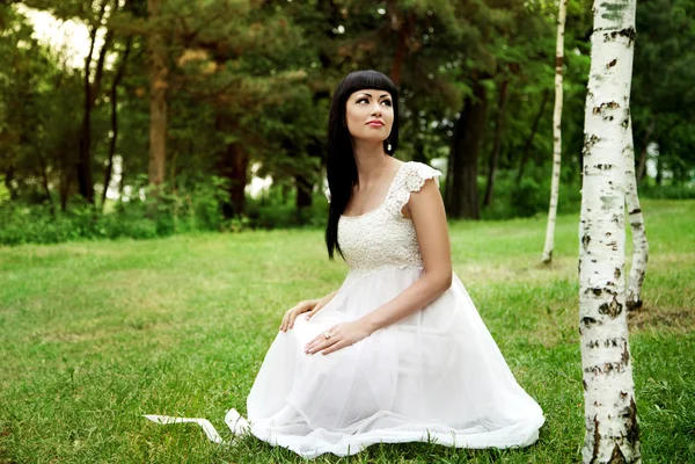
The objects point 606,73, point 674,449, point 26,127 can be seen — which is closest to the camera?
point 606,73

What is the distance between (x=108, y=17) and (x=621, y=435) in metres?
15.0

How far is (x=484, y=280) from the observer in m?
8.65

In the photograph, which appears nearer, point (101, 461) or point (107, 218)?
point (101, 461)

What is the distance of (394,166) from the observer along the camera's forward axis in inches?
138

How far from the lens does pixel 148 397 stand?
4426mm

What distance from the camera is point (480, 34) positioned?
17.5 metres

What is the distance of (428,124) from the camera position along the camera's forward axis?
23.3m

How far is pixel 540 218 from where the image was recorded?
66.5ft

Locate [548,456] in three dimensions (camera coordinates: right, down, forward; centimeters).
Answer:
(89, 99, 312)

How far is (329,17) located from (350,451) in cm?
1835

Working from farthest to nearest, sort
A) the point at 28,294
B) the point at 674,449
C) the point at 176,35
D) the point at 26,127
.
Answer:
the point at 26,127, the point at 176,35, the point at 28,294, the point at 674,449

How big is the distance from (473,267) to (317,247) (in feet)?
13.0

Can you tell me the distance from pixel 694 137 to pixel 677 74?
9752 millimetres

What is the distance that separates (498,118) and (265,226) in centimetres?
878

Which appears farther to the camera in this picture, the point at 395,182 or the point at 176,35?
the point at 176,35

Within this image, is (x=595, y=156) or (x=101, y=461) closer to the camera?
(x=595, y=156)

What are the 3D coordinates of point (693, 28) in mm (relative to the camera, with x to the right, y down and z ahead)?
(12136, -7135, 24688)

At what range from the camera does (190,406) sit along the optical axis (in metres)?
4.18

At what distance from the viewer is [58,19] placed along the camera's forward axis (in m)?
16.1

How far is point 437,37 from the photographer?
18.2 meters

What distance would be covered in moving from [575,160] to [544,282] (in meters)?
31.6

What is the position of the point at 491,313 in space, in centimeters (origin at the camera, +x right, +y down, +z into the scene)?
(135, 76, 658)
